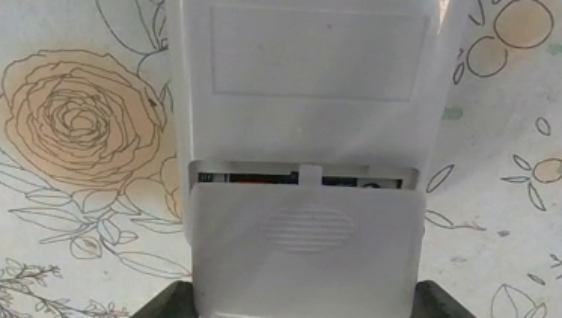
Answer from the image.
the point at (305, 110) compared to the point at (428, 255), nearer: The point at (305, 110)
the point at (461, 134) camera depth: 15.4 cm
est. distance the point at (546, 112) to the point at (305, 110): 6.2 cm
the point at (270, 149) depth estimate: 13.1 cm
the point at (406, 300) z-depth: 13.9 cm
